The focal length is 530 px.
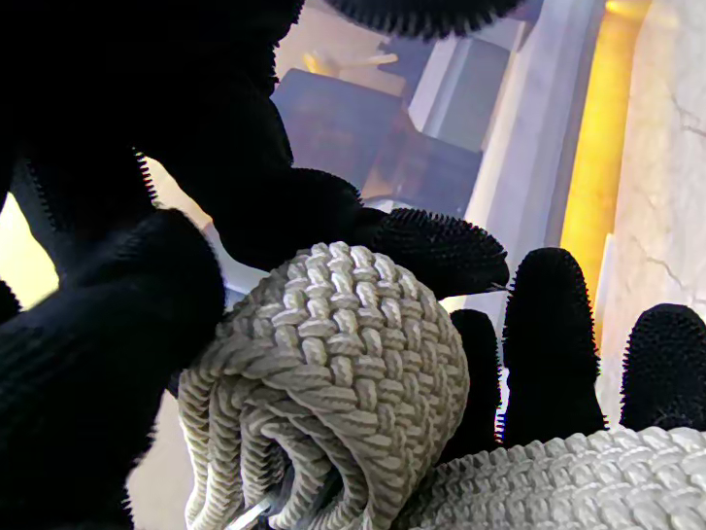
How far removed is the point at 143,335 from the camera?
0.074 meters

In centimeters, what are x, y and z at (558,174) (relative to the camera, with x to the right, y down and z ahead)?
(25.1, -11.0, 63.0)

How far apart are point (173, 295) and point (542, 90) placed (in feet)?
2.360

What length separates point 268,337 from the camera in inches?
3.29

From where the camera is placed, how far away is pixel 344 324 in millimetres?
84

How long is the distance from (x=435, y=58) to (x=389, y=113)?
126mm

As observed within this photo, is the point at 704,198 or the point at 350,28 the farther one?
the point at 350,28

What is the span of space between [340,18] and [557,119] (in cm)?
31.3

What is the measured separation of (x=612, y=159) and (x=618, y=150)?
0.019m

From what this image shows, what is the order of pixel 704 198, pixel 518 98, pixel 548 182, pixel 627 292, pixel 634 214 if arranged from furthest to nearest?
pixel 518 98 → pixel 548 182 → pixel 634 214 → pixel 627 292 → pixel 704 198

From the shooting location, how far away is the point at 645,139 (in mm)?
576

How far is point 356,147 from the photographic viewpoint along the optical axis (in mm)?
623

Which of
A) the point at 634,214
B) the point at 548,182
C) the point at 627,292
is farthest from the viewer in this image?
the point at 548,182

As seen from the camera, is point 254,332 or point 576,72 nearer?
point 254,332

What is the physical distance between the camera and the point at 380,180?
602mm

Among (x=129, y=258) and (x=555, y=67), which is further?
(x=555, y=67)

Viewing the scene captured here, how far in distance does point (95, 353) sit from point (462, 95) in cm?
67.9

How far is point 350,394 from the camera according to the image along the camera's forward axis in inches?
3.18

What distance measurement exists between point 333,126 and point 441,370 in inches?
22.62

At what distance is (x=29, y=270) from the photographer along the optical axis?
0.507 metres

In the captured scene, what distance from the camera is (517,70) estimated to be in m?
0.718

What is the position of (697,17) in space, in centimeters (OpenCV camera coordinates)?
(35.0, -25.3, 51.6)

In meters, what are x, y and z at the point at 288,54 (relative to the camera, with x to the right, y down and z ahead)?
(-0.073, -0.252, 0.692)
